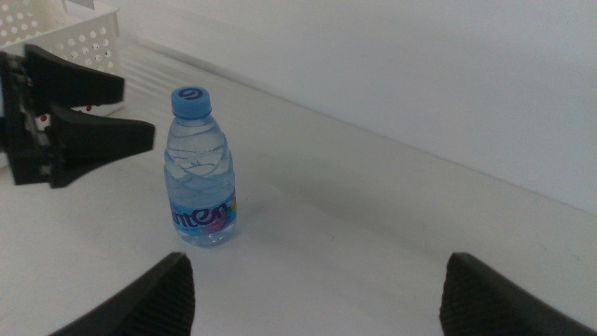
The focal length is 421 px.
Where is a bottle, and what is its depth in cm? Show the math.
Location: (201, 178)
Opposite edges: (164, 171), (232, 161)
Apparent size = √((232 - 164)² + (171 - 161)²) = 69 px
True size ≈ 6.2 cm
Depth = focal length · true size / apparent size = 421 · 6.2 / 69 = 37.8 cm
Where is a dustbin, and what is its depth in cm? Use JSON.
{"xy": [70, 33], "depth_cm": 50.3}
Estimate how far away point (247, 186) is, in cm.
51.1
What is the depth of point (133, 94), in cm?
66.0
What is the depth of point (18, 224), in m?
0.455
